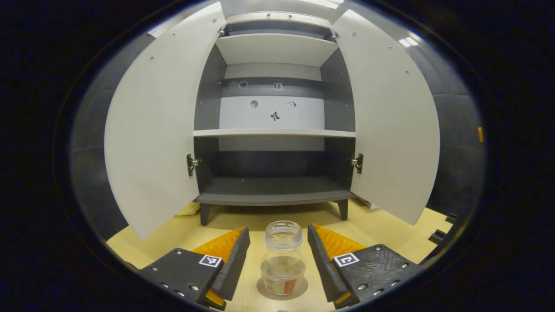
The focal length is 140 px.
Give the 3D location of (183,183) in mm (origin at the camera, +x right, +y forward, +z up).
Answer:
(-230, 279, -71)

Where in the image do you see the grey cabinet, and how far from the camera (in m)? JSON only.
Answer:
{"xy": [274, 143], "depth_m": 0.608}

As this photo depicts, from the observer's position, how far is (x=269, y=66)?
0.568m

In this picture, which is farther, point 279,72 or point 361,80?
point 279,72

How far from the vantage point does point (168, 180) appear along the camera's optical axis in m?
0.219

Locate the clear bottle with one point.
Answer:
[283,258]

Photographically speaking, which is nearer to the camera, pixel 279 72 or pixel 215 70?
pixel 215 70

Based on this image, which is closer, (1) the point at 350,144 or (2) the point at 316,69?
(1) the point at 350,144

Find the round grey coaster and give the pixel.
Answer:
[282, 297]

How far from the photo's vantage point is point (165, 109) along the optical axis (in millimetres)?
194

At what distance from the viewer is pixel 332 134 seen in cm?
34.8

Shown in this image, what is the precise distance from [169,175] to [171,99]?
0.186 meters

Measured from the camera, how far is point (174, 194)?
0.764 feet

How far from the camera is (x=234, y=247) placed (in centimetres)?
9.7

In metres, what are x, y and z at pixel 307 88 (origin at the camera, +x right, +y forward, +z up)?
(0.152, 0.607, 0.398)

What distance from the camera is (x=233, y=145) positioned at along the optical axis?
1.933 ft

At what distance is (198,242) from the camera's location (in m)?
0.293

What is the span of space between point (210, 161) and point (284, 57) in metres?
0.648

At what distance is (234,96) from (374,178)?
2.212ft

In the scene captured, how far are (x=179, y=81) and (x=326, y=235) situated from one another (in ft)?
1.354
